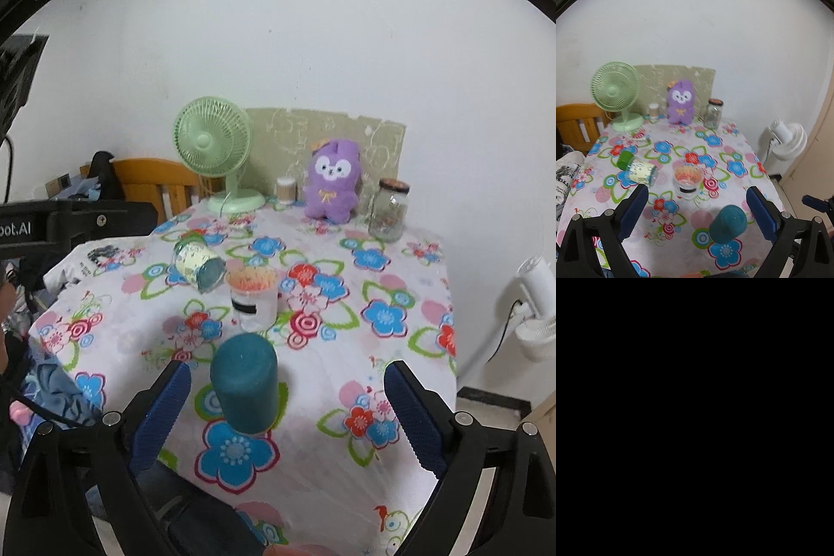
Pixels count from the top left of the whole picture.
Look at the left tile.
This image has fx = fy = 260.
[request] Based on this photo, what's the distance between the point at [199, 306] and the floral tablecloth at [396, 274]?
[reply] They're about 0.372 m apart.
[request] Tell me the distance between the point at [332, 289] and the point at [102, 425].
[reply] I get 0.413 m.
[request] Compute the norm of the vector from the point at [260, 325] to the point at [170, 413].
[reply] approx 0.278 m
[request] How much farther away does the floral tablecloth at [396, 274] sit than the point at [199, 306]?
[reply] Something like 0.078 m.
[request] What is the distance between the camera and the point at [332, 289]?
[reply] Roughly 0.444 m from the viewpoint.
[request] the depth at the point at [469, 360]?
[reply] About 0.796 m.
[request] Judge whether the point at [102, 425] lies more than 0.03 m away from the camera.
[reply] Yes.
